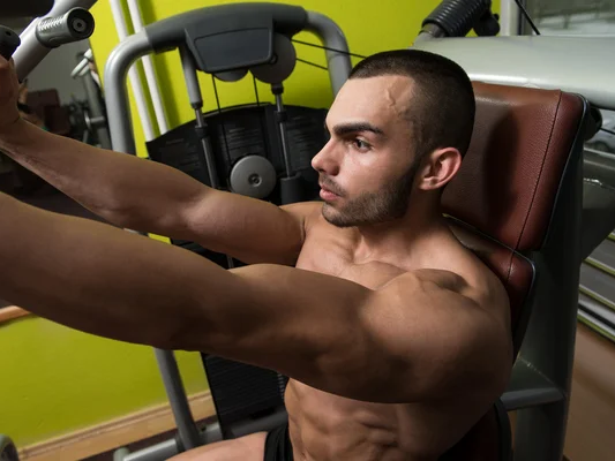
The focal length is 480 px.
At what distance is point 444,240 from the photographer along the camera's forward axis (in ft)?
2.49

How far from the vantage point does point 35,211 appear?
0.36 m

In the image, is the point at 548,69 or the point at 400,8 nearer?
the point at 548,69

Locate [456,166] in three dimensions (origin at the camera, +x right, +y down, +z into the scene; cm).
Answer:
(22, -10, 73)

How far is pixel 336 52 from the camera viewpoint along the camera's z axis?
120 cm

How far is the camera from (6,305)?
1.50m

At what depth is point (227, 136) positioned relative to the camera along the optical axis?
4.01 feet

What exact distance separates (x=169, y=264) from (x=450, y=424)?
19.5 inches

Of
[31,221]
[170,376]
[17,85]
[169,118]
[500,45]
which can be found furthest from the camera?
[169,118]

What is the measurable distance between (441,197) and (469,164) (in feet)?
0.24

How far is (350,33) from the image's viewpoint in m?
1.54

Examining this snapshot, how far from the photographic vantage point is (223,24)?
1073mm

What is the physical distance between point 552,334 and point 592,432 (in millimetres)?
721

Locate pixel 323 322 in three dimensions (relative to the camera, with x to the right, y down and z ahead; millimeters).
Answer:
(15, 86, 453)

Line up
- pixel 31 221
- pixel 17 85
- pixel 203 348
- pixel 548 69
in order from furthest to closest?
pixel 548 69
pixel 17 85
pixel 203 348
pixel 31 221

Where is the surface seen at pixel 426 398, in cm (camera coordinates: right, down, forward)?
(14, 19, 56)

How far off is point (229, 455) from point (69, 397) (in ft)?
3.18

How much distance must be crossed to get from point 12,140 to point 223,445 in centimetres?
68

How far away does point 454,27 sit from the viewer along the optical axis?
3.97ft

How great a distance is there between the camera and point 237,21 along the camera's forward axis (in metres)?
1.08

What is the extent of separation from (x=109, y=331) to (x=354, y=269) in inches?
17.9

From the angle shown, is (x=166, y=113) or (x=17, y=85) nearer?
(x=17, y=85)
